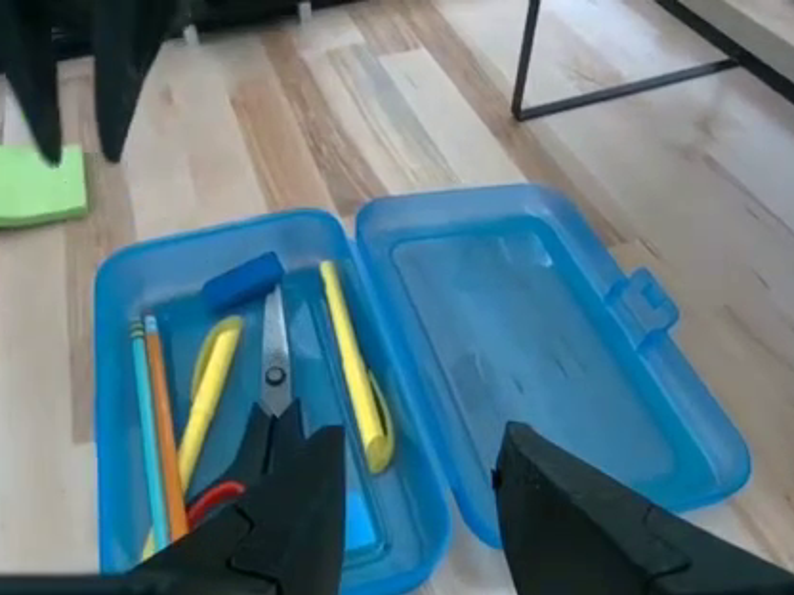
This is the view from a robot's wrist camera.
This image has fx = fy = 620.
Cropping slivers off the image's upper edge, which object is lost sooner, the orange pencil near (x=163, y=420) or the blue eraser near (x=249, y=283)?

the blue eraser

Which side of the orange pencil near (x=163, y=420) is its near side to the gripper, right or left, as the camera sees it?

right

